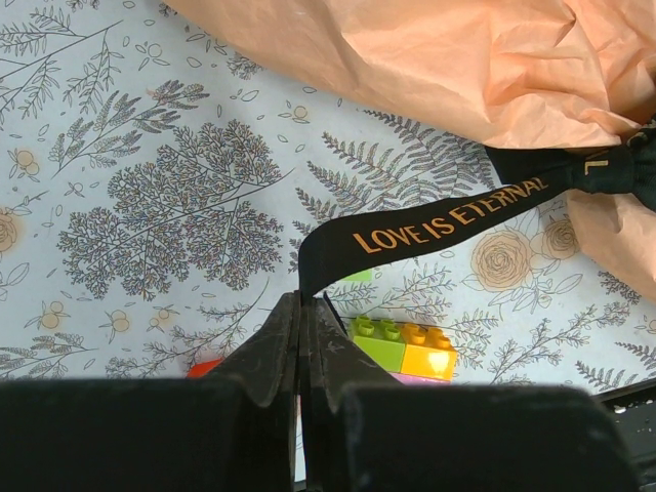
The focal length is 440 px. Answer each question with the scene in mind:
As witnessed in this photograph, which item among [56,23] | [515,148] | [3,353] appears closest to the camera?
[515,148]

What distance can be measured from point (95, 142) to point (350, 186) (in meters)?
0.16

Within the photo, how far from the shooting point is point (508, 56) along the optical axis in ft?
0.66

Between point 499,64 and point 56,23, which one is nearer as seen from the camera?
point 499,64

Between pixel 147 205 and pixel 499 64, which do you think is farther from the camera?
pixel 147 205

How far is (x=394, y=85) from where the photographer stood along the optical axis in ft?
0.62

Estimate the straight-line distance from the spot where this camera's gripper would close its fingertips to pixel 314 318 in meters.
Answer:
0.03

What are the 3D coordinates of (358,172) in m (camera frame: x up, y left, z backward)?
(0.046, -0.018, -0.277)

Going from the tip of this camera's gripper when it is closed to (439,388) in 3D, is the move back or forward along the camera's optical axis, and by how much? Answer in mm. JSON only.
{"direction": "back", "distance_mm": 116}

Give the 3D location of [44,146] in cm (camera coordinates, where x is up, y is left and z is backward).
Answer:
(6.2, 17.6, -26.6)

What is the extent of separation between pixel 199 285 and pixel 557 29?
237 millimetres

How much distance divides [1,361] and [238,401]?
0.34 metres

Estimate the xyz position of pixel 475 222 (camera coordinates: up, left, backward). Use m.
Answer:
(0.009, -0.060, -0.182)

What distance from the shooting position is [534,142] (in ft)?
0.70

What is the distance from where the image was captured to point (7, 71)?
0.847 feet

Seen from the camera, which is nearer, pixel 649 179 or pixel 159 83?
pixel 649 179

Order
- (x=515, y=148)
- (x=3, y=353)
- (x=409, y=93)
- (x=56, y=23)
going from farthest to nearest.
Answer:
1. (x=3, y=353)
2. (x=56, y=23)
3. (x=515, y=148)
4. (x=409, y=93)

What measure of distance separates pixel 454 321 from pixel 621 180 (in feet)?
0.43

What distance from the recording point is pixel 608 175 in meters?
0.21

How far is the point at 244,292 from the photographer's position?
287 mm

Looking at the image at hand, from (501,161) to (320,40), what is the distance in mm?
119

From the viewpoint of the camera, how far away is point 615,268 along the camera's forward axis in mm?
245

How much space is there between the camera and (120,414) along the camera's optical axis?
3.1 centimetres

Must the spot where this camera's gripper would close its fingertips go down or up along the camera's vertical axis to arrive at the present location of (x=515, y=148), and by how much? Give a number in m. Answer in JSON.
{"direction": "up", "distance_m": 0.067}

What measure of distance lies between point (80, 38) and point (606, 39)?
281 millimetres

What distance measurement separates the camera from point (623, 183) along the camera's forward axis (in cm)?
20.7

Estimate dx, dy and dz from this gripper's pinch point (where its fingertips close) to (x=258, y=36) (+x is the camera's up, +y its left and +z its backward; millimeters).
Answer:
(113, 23, -45)
